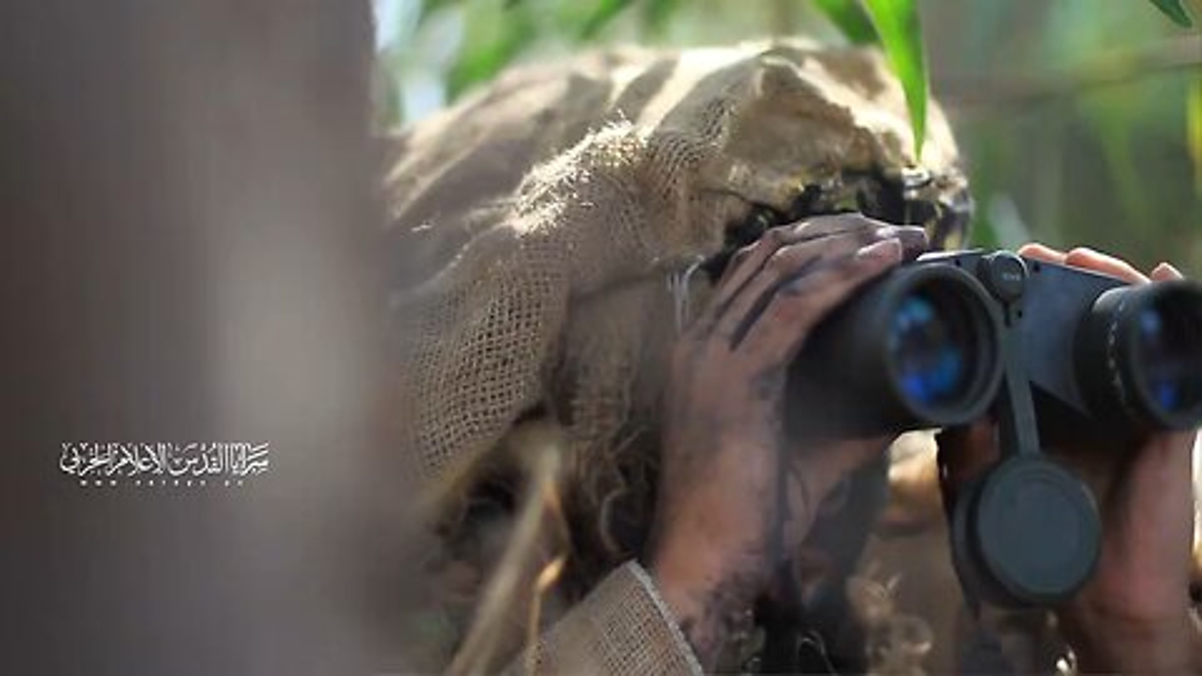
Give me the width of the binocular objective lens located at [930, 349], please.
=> 4.2 cm
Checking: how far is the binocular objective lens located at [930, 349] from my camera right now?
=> 100.3 cm
